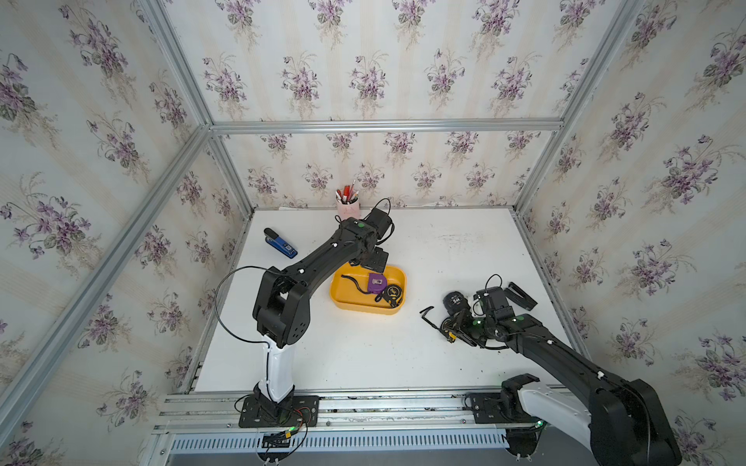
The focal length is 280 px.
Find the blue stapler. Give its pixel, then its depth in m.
(274, 240), 1.082 m
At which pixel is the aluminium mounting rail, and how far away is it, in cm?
(434, 421), 73.8 cm
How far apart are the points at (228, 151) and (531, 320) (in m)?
1.095
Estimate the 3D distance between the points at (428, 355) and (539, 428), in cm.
31.5
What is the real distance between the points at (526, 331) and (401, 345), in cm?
38.0
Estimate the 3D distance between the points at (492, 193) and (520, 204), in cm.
13.2
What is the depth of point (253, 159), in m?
1.072
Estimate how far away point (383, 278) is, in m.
0.983
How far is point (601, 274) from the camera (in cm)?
85.5
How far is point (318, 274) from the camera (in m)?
0.543
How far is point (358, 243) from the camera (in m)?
0.624
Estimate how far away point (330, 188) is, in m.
1.179
